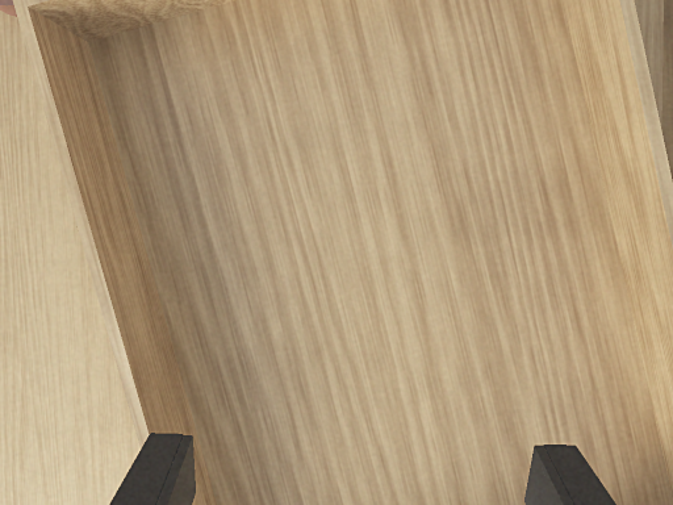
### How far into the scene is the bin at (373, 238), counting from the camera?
Roughly 27.6 centimetres.

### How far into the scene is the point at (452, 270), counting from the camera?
Roughly 27.5 centimetres.

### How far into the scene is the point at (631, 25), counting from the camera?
Roughly 21.5 centimetres.

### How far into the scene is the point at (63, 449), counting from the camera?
Roughly 29.5 centimetres.

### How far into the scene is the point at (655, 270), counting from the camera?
Roughly 23.9 centimetres.

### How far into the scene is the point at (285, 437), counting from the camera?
Roughly 28.6 centimetres.

